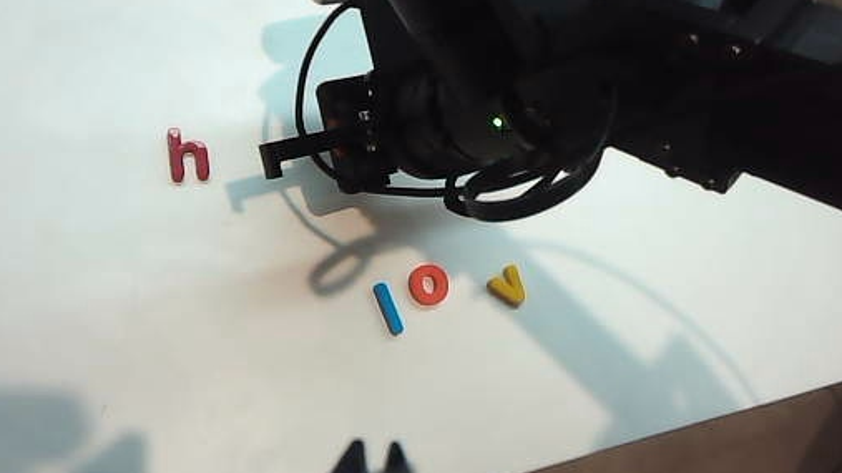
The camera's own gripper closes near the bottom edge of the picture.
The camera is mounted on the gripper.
the yellow letter at (507, 286) left or right of hand: right
tool tip to the blue bar at (387, 307): 35.0 cm
TCP to the yellow letter at (507, 286) along tool axis: 31.5 cm
